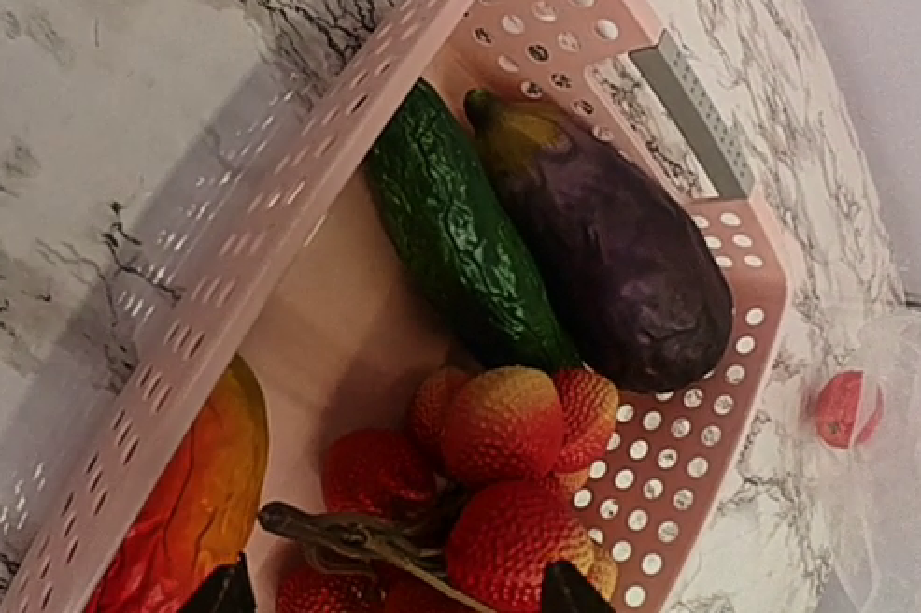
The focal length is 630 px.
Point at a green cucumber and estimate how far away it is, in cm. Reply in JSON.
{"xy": [466, 258], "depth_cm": 20.0}
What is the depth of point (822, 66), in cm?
47.4
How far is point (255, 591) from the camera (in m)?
0.201
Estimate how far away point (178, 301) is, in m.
0.191
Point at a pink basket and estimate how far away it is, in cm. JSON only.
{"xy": [540, 6], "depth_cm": 20.1}
